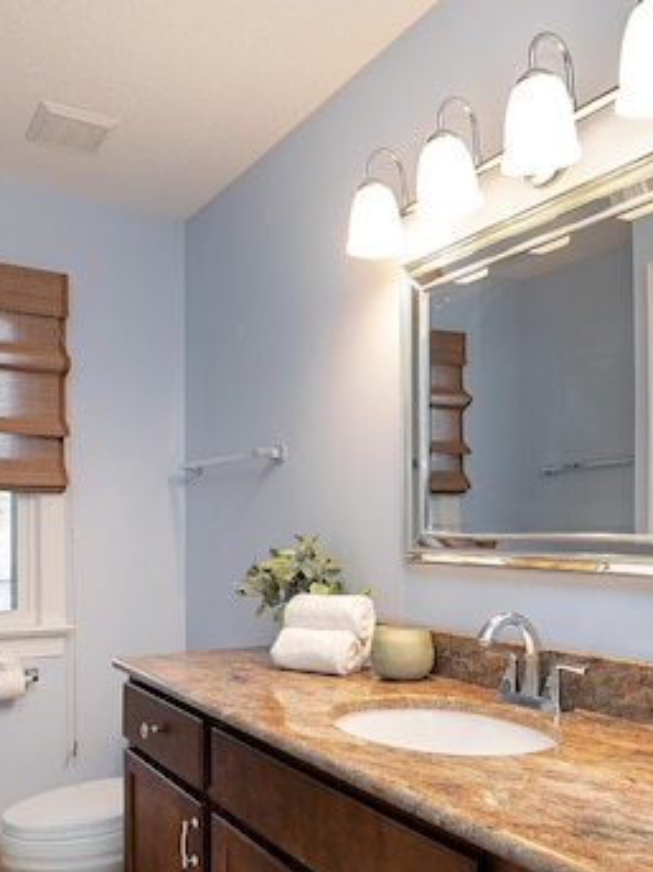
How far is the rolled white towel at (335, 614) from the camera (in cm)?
173.8
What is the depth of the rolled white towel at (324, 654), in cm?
171.2
